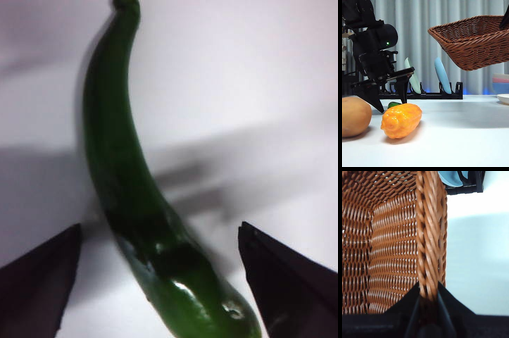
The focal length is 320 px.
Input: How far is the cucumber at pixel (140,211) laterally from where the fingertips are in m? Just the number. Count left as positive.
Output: 0.007
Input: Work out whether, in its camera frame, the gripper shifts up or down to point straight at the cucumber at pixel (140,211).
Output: up
